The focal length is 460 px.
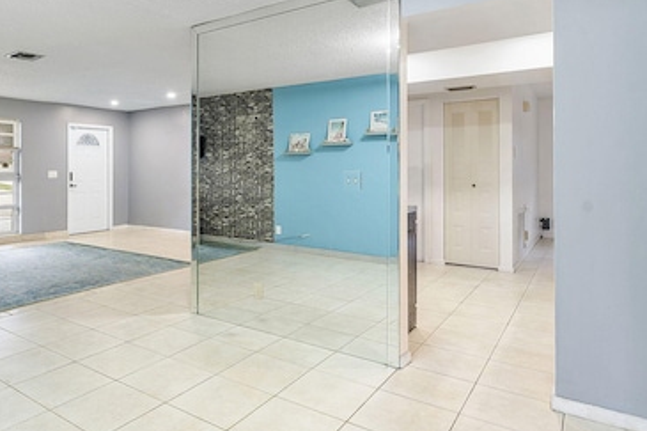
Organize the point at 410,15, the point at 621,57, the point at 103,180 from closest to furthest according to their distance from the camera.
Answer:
1. the point at 621,57
2. the point at 410,15
3. the point at 103,180

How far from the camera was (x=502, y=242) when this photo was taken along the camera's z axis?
19.4 ft

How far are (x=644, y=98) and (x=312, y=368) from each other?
233 centimetres

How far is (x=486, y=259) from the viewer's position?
605 cm

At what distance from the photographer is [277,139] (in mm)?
4705

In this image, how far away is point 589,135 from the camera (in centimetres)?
261

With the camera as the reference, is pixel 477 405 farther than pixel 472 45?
No

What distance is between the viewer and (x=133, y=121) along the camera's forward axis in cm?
897

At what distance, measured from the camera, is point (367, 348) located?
135 inches

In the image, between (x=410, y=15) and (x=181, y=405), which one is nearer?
(x=181, y=405)

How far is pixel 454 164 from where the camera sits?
6128 mm

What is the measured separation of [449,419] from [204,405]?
1266 millimetres

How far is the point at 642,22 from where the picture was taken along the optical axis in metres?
2.43

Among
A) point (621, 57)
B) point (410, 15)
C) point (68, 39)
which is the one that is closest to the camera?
point (621, 57)

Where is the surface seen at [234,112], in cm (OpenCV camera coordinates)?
(-95, -109, 463)

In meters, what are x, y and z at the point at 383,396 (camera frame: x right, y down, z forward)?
(0.30, 0.99, 2.83)

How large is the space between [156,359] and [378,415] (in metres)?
1.46

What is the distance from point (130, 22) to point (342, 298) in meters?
3.02

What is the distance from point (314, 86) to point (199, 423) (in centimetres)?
320

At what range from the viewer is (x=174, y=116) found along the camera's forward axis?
8428 millimetres

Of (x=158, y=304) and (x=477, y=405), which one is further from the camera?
(x=158, y=304)

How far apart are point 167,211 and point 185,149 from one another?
133cm

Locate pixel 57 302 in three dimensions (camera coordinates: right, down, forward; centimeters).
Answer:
(-256, 84, 414)
